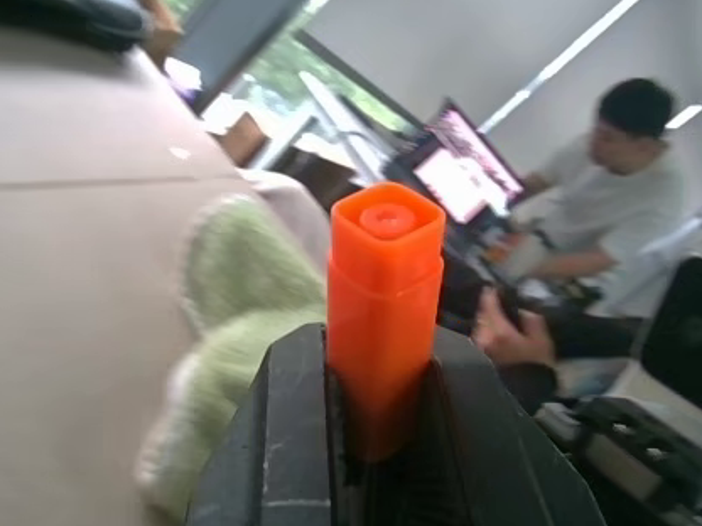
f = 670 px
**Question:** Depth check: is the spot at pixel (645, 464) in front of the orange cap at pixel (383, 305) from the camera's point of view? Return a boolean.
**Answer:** False

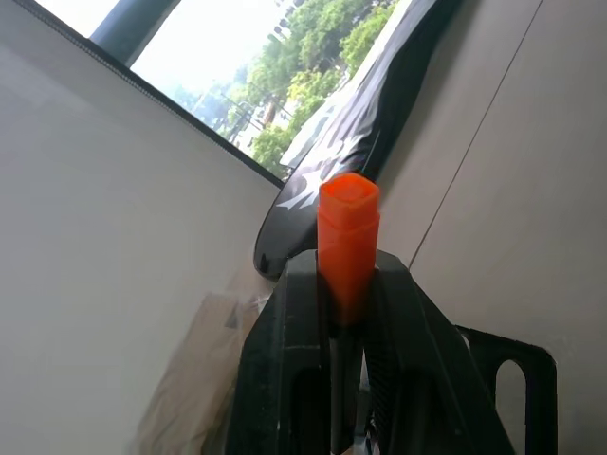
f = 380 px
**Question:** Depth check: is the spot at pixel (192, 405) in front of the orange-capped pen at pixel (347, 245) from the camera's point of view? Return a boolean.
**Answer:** False

